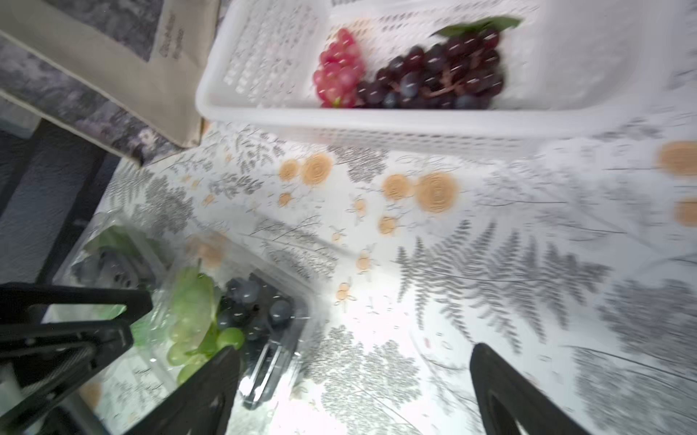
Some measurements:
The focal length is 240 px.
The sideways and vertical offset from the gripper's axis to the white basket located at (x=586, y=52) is 0.17 m to the right and 0.11 m up.
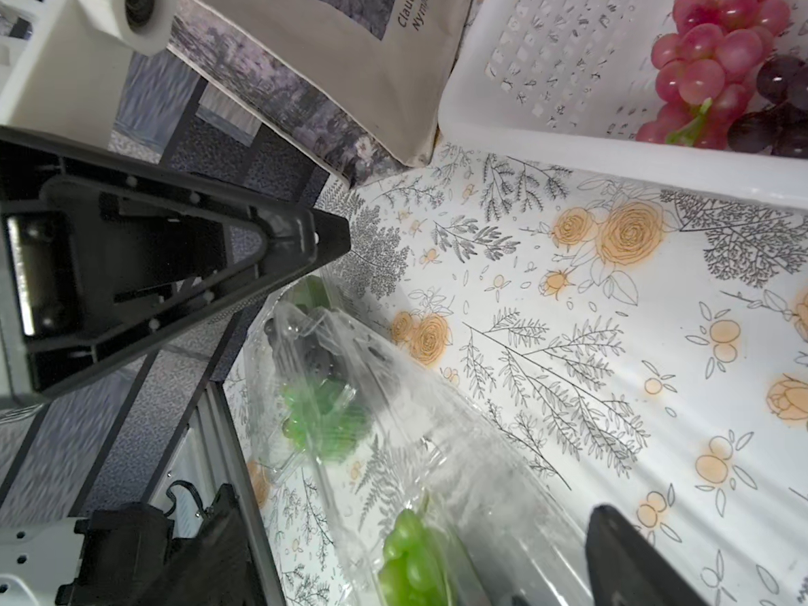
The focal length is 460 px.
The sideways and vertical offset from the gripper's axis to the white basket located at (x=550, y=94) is 0.09 m to the right and 0.05 m up.
